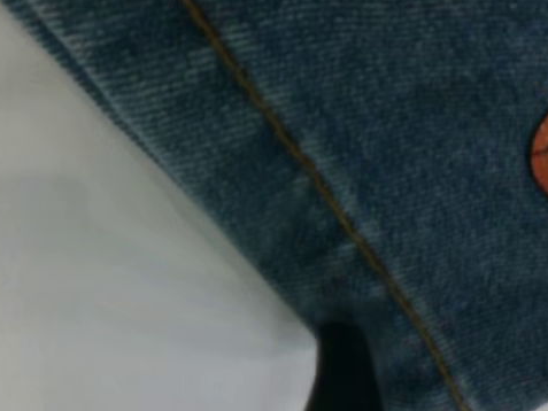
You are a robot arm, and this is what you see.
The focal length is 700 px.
1. Could you estimate how far the surface at column 444, row 330 is from the camera (cm)? Round it. Reply in plain English.
Estimated at 12cm.
2. Estimate how far from the lens the surface at column 124, row 249 is. [cm] Round it. Reply in plain English.
It's roughly 12cm from the lens.
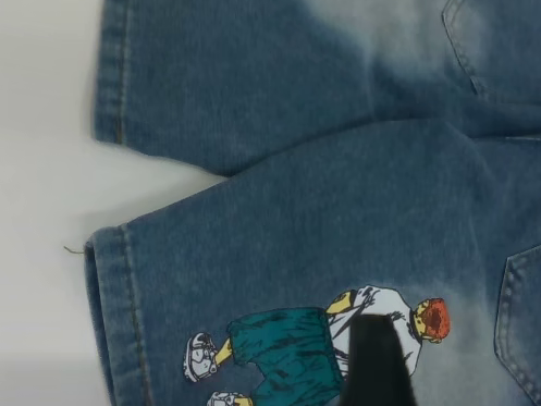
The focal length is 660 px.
3. Could you estimate how far the surface at column 523, row 171 is from the camera (cm)? Round it. Reply in plain English.
Estimated at 46cm.
4. Estimate how far from the lens the surface at column 29, row 130 is. [cm] Round it. Reply in plain English.
It's roughly 38cm from the lens.
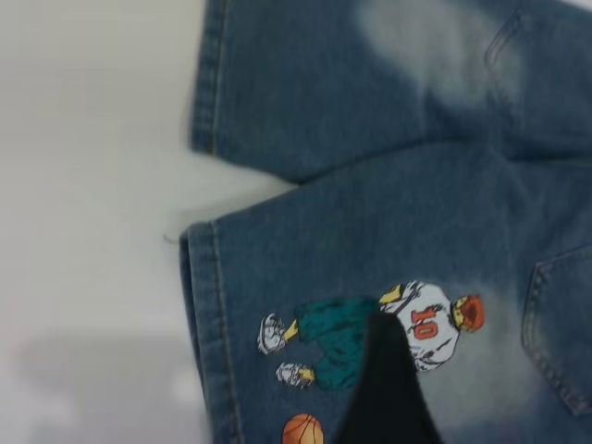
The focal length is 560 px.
5. Could you estimate how far the surface at column 232, row 383 is from the camera (cm)? Round it. Reply in plain English.
Estimated at 36cm.
6. Estimate how far from the lens the surface at column 153, row 190 is. [cm] Round it. Reply in plain English.
It's roughly 38cm from the lens.
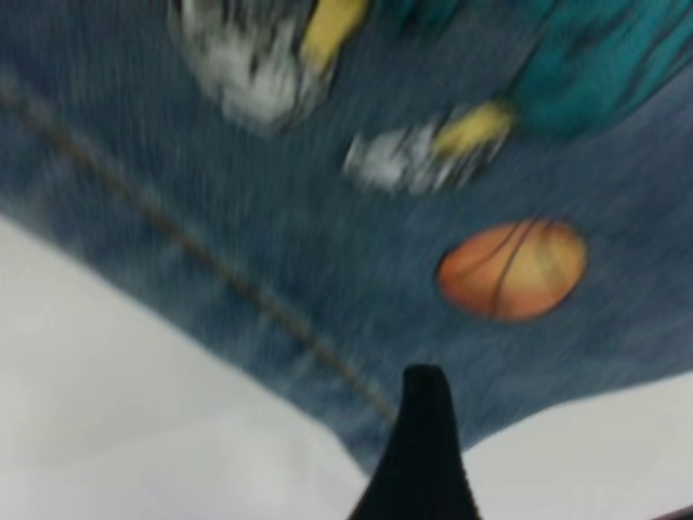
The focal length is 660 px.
7. Could you estimate how far the surface at column 442, row 501 is from the camera (cm)? Round it. Reply in plain English.
Estimated at 8cm.
8. Estimate how far from the lens the surface at column 676, row 465 is. [cm] Round it. Reply in plain English.
It's roughly 23cm from the lens.
